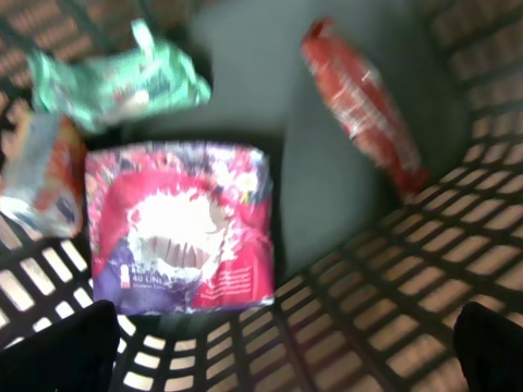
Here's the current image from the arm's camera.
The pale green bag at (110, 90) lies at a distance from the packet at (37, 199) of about four inches.
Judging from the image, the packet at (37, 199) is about three inches long.
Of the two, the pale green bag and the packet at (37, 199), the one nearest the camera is the packet.
